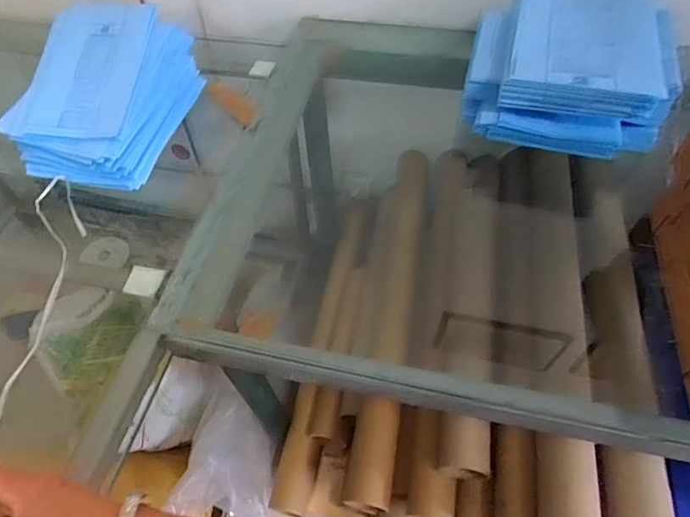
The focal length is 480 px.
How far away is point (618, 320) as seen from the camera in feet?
2.855

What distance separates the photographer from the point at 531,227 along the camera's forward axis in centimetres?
110.0

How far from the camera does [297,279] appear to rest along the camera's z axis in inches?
64.91

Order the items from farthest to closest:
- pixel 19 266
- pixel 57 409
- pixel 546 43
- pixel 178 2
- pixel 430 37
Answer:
pixel 19 266 > pixel 178 2 > pixel 430 37 > pixel 57 409 > pixel 546 43

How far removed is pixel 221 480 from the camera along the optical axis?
3.429 feet

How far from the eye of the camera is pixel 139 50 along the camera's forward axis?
0.863 m

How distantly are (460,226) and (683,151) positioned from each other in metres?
0.569

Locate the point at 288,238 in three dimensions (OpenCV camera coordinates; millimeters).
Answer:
(-203, -73, 1715)

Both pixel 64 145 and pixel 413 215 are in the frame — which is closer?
pixel 64 145

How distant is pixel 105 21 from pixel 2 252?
1.320 m

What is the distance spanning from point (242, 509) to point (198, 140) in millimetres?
1075

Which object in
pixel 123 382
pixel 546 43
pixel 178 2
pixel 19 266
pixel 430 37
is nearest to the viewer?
pixel 123 382

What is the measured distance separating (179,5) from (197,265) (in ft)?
2.595

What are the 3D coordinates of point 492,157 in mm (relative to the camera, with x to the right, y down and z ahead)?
(404, -279, 1345)

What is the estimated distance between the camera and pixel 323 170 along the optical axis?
1259mm

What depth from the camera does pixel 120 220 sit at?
1982mm

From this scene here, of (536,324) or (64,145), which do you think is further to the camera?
(536,324)

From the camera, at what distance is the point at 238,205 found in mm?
760

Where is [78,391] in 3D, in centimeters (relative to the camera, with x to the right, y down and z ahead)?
(-56.7, 28.2, 99.6)

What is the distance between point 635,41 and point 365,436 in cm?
83.0

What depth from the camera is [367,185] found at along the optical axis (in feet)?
4.885

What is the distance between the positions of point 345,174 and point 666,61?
2.857 feet

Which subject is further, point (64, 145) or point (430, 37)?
point (430, 37)
